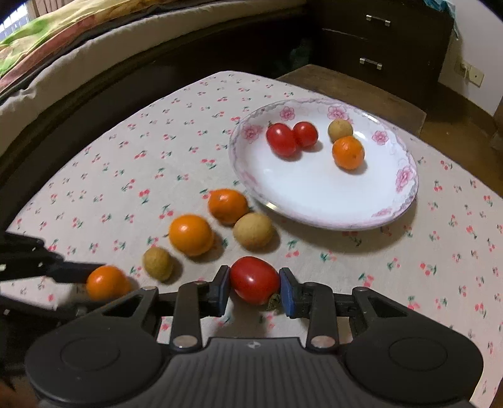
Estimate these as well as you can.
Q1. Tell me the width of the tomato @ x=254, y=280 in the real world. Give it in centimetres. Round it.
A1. roughly 3 centimetres

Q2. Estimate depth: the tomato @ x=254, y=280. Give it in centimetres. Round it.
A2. roughly 13 centimetres

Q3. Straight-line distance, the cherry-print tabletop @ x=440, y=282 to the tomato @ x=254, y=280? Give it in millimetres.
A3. roughly 171 millimetres

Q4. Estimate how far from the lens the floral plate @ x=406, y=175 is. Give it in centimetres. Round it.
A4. roughly 19 centimetres

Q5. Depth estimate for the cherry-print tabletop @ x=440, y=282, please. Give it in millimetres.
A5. roughly 155 millimetres

